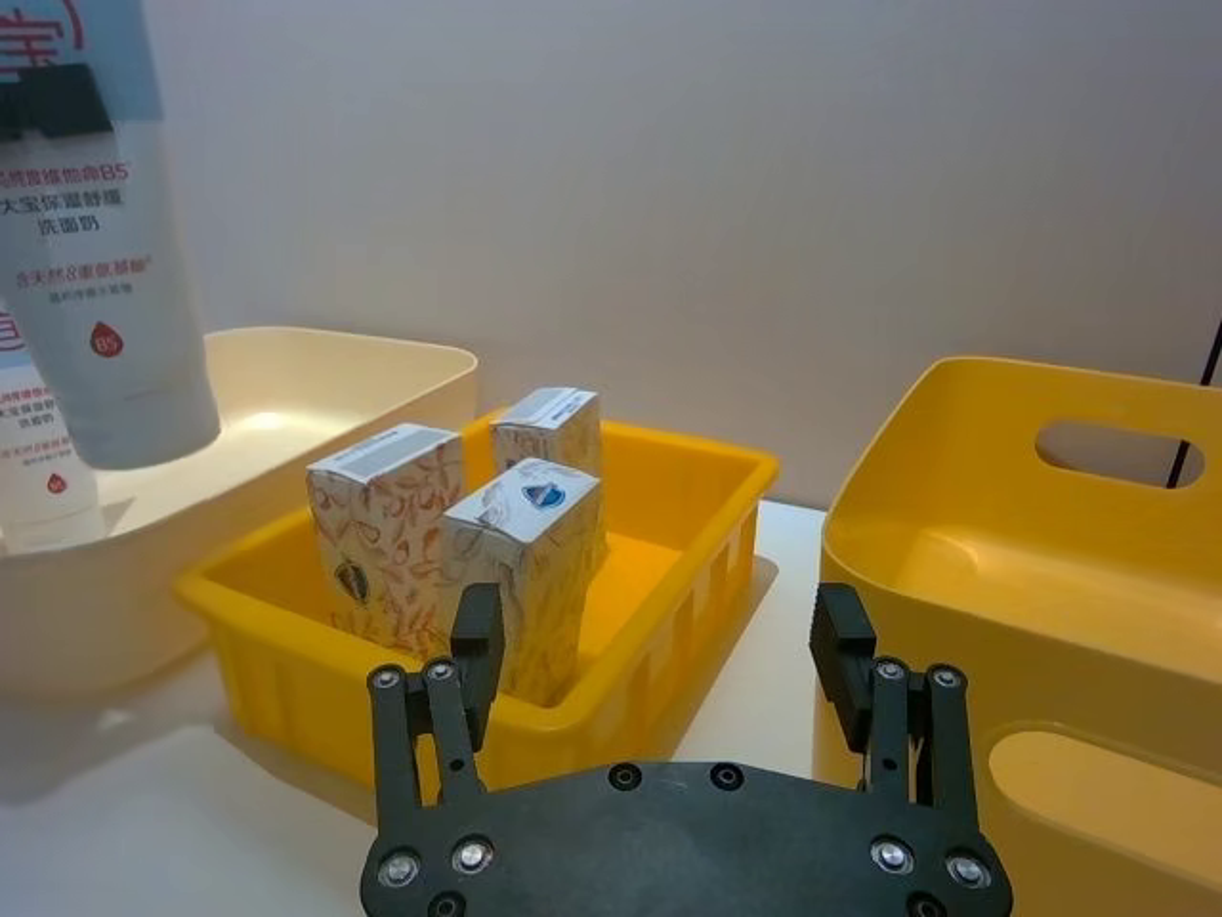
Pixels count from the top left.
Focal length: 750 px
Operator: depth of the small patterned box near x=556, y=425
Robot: Approximately 35.4 cm
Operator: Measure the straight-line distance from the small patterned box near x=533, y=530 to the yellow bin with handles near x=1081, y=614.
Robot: Approximately 32.3 cm
